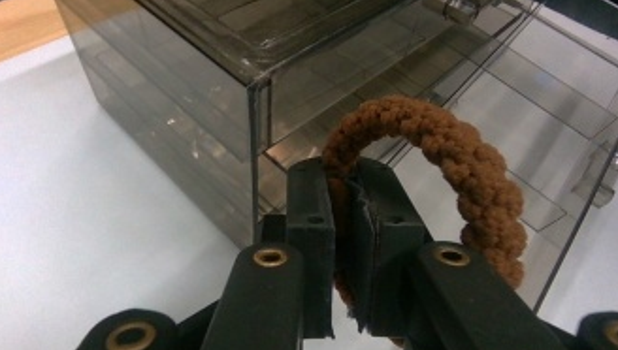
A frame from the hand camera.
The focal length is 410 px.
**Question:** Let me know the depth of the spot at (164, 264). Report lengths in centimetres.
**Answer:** 17.6 cm

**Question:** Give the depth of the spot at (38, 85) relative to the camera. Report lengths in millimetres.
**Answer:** 229 mm

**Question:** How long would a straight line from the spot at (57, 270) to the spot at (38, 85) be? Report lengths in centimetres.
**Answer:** 11.9 cm

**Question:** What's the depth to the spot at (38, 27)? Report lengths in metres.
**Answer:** 0.278 m

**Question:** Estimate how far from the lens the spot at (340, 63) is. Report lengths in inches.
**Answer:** 5.0 in

